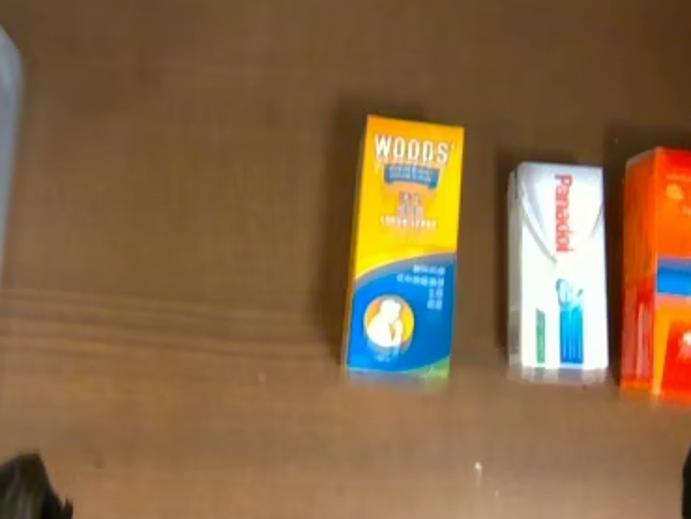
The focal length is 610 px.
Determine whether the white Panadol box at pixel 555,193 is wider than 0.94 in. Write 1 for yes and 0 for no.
1
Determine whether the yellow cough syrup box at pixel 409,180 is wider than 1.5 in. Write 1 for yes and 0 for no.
1
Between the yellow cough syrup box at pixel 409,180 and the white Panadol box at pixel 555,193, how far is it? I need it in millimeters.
My estimate is 94 mm.
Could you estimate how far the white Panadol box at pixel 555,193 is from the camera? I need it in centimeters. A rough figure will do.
Roughly 37 cm.
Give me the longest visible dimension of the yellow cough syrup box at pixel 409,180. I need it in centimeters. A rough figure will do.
Maybe 14 cm.
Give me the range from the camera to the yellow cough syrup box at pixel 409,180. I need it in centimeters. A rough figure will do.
34 cm from the camera.
